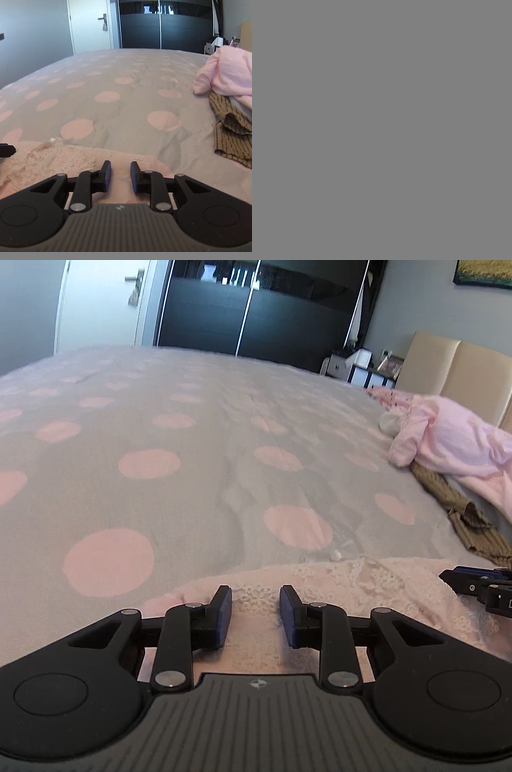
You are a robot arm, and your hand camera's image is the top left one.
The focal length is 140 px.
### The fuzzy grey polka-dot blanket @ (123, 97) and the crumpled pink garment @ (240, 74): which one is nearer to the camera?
The crumpled pink garment.

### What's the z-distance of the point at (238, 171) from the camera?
16.6 cm.

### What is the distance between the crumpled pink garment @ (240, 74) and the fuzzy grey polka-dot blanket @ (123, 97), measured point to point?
30.9 cm.

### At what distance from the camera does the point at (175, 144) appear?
22.8 cm.

